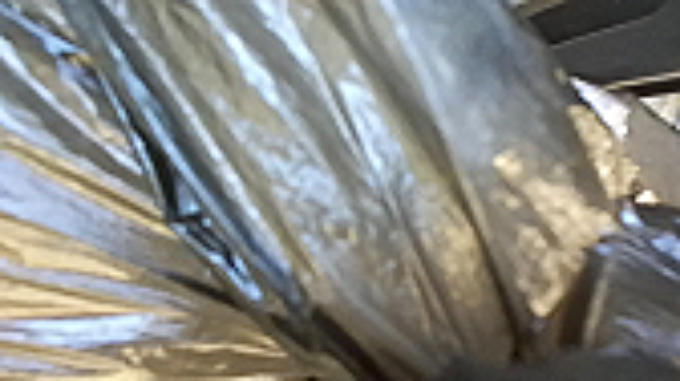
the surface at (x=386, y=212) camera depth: 12.8 centimetres.
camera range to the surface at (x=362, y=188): 12.9 centimetres.
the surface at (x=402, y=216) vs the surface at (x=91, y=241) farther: The surface at (x=91, y=241).
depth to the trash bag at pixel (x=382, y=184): 12.9 centimetres.
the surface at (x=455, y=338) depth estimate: 12.9 centimetres.
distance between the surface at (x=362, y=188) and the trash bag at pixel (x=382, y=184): 0.7 centimetres.
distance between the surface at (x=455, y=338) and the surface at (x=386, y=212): 5.1 centimetres.
